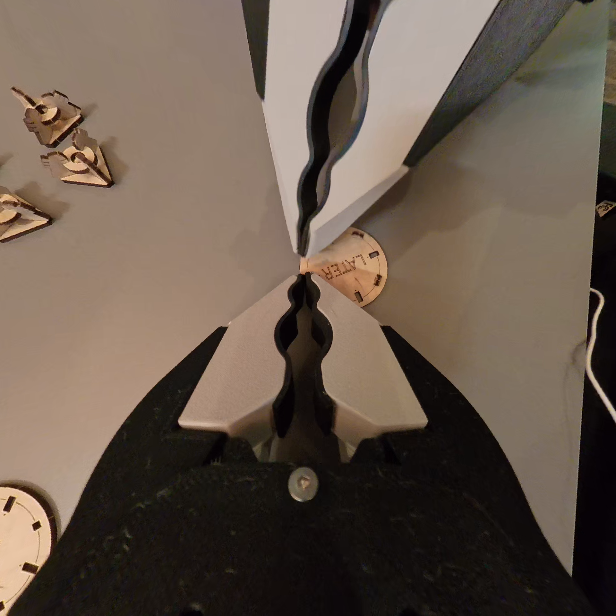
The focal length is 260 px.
What's the range from the camera to the point at (410, 334) (centimeters)? Round it.
Answer:
about 15 cm
What's the range from the camera to the point at (579, 406) (centimeters)? Round it.
Answer:
about 15 cm
What's the range from the camera to the point at (468, 243) (centimeters)? Round it.
Answer:
about 17 cm
